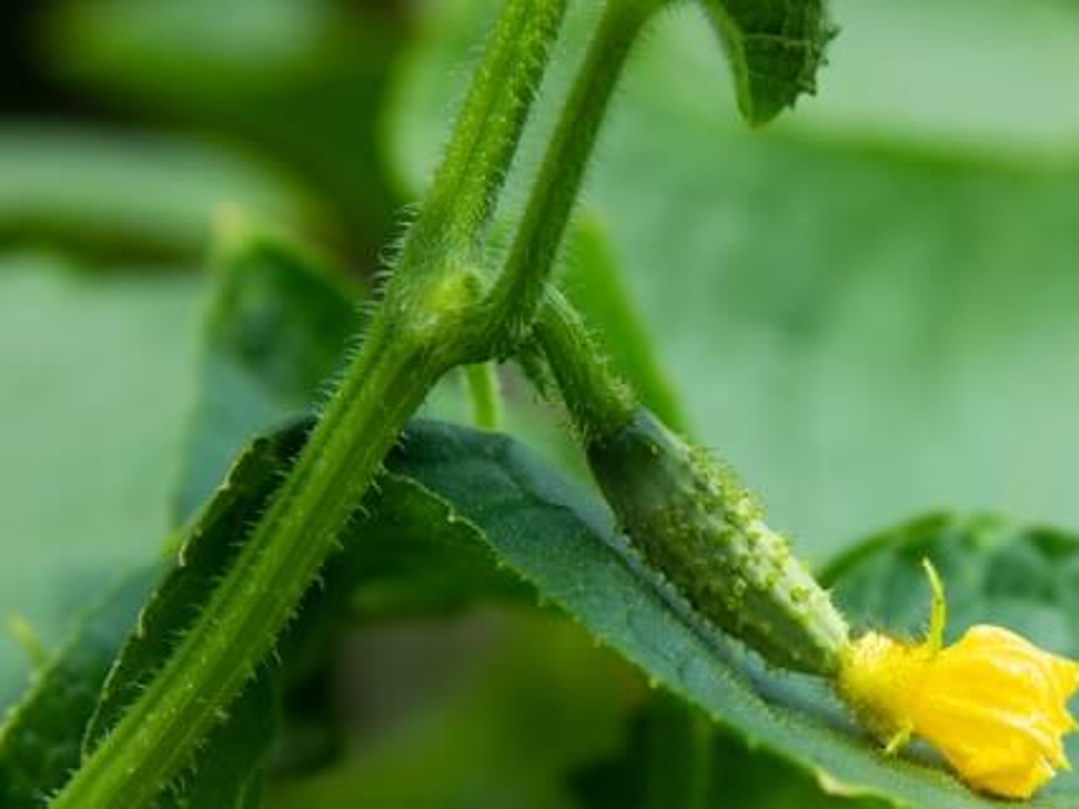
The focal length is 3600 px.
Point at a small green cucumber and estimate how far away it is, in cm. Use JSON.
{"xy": [716, 544], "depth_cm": 31.2}
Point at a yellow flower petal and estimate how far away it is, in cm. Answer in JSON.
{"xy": [969, 701], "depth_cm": 31.9}
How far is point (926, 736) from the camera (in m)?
0.32
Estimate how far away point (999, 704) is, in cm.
32.0
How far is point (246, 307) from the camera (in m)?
0.39
